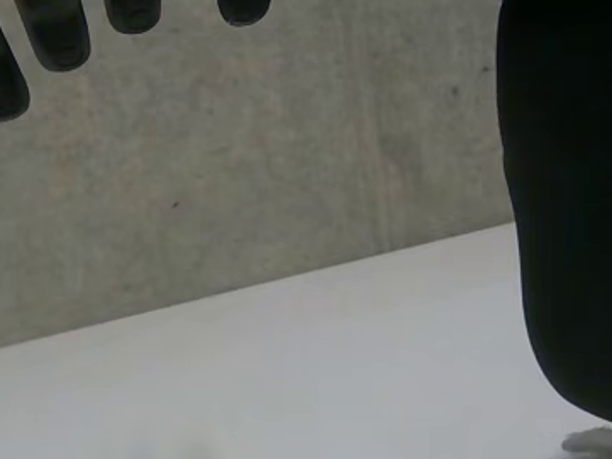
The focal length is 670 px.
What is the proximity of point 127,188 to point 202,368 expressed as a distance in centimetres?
20.7

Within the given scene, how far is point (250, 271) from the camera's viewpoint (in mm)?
689

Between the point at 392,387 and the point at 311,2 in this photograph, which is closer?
the point at 392,387

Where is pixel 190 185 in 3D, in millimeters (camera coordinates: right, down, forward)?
(-115, -43, 661)

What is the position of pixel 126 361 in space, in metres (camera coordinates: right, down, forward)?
(-0.157, 0.115, 0.567)

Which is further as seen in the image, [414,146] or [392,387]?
[414,146]

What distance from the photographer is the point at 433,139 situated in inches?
28.20

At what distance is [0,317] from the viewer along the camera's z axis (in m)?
0.634

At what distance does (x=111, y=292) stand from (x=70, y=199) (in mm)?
101

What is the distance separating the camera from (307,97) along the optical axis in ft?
2.218

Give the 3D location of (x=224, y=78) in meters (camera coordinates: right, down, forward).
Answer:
(-0.080, -0.146, 0.652)

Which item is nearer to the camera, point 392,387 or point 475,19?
point 392,387

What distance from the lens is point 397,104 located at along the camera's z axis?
70.0cm

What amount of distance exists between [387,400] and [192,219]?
30.4cm

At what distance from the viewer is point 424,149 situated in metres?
0.715

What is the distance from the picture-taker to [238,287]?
0.688 m

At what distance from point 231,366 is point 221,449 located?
4.46 inches

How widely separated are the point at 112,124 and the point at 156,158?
5.2cm

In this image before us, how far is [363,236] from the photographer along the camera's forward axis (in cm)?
71.5

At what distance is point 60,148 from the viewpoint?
2.049ft

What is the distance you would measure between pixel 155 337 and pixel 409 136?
1.091 ft
